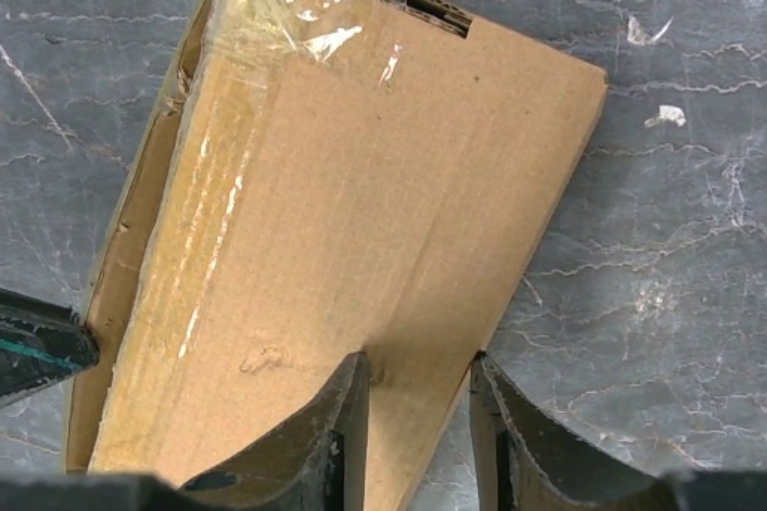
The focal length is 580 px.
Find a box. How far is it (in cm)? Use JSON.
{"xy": [358, 160], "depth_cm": 13.6}
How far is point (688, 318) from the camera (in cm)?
17.7
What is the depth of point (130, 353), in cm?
16.2
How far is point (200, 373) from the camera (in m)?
0.160
